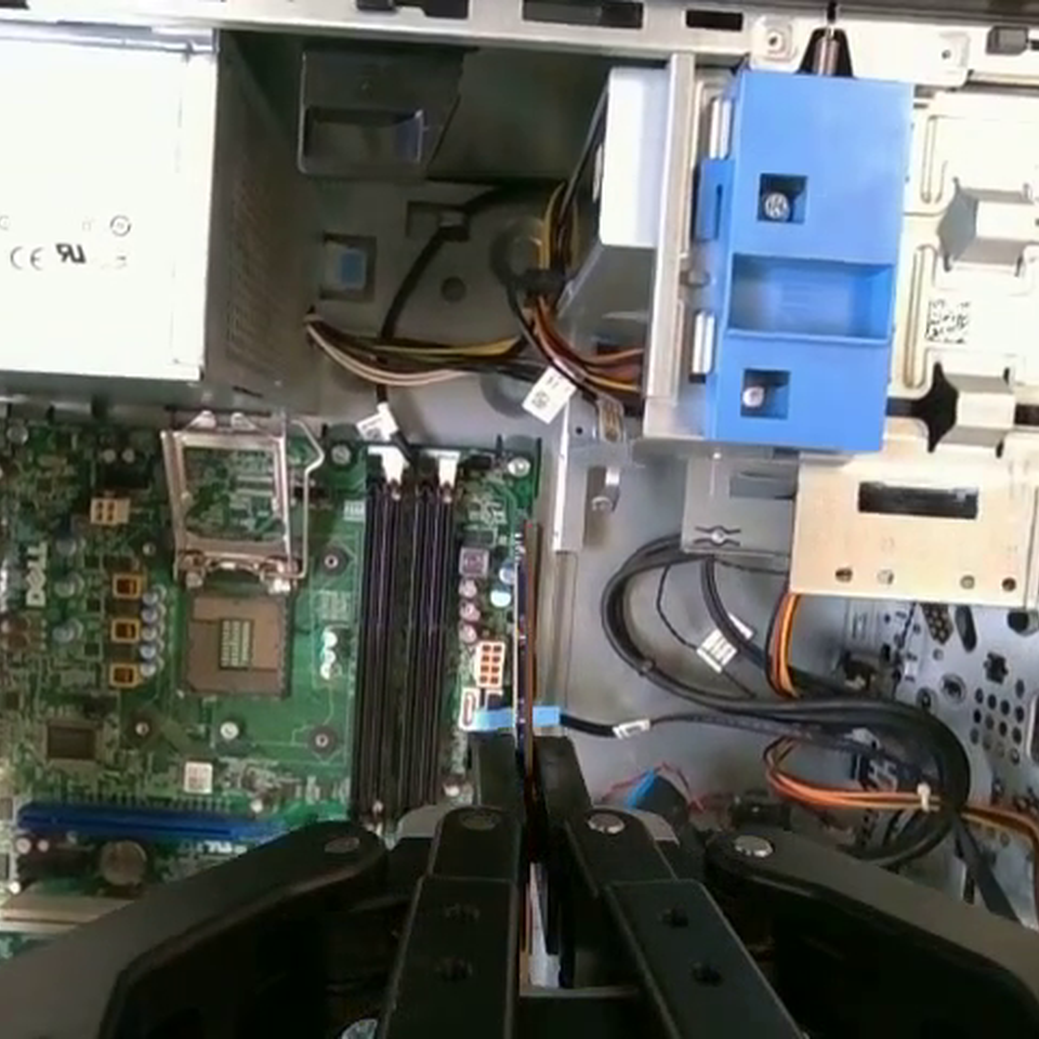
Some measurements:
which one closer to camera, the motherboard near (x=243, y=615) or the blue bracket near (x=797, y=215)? the blue bracket
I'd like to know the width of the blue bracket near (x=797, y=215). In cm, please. around 4.2 centimetres
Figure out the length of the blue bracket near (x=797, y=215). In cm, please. around 8.1 centimetres
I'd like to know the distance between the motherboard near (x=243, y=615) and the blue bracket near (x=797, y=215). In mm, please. around 252 millimetres
